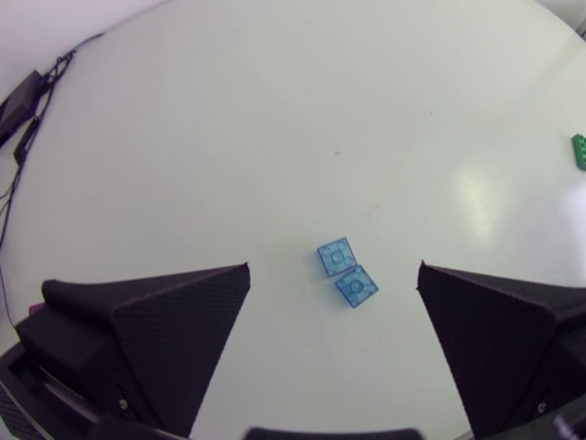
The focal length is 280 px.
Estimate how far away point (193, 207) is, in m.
0.294
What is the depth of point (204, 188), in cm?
30.1
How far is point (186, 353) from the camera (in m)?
0.063
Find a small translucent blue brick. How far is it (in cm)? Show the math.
Pixel: (357, 286)
Edge pixels: (344, 295), (369, 277)
Size in the image = sqrt((369 - 344)^2 + (295 - 277)^2) = 31 px
Physical size: about 3.0 cm
Distance = focal length * physical size / size in the image = 280 * 3.0 / 31 = 27.1 cm
